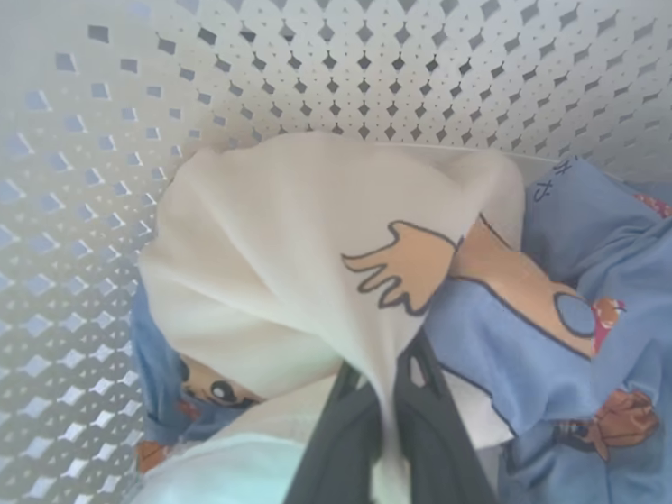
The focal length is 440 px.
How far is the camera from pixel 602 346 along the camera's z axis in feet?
0.34

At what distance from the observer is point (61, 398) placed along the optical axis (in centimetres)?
17.5

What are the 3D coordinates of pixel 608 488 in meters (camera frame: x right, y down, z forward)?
(0.079, 0.070, 0.118)

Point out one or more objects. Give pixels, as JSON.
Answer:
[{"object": "clothes", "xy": [295, 242]}]

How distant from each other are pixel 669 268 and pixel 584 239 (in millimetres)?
26

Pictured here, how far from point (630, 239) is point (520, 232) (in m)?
0.03

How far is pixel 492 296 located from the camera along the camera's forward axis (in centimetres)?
11.3

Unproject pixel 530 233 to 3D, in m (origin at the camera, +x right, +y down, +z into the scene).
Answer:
(0.066, -0.006, 0.143)

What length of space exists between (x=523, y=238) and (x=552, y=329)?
0.04 meters

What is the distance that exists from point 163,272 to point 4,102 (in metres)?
0.06

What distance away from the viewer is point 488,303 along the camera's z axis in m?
0.11

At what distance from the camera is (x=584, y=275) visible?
0.12 metres

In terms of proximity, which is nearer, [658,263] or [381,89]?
[658,263]

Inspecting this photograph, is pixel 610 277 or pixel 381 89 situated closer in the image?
pixel 610 277

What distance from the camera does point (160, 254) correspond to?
13.9 cm

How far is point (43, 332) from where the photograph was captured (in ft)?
0.55

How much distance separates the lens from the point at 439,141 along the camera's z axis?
0.649 feet
